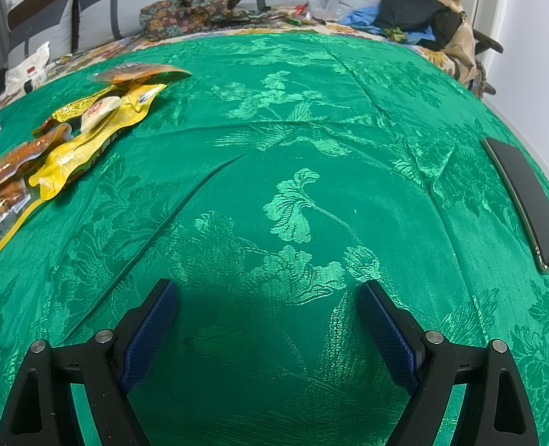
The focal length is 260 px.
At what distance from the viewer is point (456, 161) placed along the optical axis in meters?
0.180

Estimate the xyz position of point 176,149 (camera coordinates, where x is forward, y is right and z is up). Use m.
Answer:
(0.181, -0.074, 0.056)

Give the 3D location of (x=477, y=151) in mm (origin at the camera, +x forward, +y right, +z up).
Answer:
(195, 209, 70)

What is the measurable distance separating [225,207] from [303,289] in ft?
0.213

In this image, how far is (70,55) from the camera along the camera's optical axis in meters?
0.763

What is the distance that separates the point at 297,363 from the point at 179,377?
0.172ft

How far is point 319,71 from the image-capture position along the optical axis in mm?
274

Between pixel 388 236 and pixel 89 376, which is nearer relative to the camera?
pixel 89 376

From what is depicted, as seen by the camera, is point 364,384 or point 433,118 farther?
point 433,118

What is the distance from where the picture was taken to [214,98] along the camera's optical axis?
0.747ft

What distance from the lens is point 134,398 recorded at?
0.276 ft

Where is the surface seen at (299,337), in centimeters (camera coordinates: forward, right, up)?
(10.7, 1.1, -5.1)

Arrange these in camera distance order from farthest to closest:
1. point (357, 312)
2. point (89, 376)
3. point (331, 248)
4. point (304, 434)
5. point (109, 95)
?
1. point (109, 95)
2. point (331, 248)
3. point (357, 312)
4. point (304, 434)
5. point (89, 376)

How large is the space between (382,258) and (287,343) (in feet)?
0.218

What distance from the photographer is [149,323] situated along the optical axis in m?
0.080

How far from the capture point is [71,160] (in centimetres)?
14.8

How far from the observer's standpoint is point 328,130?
0.638 feet

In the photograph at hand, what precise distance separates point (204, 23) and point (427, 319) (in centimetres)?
100.0

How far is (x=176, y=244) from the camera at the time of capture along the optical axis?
133 mm

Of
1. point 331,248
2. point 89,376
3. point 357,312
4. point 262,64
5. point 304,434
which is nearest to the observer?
point 89,376

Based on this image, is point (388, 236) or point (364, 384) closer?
point (364, 384)

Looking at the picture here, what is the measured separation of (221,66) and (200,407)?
34.8 cm

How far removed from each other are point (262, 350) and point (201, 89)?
25.4 centimetres
